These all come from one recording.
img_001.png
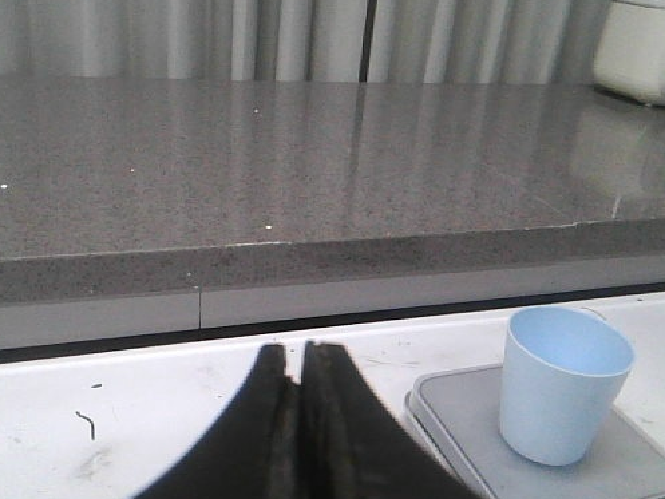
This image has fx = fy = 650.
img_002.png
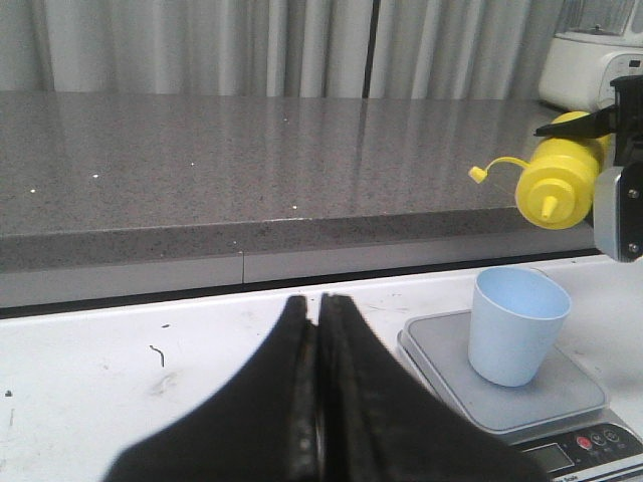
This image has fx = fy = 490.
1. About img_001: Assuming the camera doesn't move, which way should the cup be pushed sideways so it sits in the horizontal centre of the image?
left
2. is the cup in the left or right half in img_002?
right
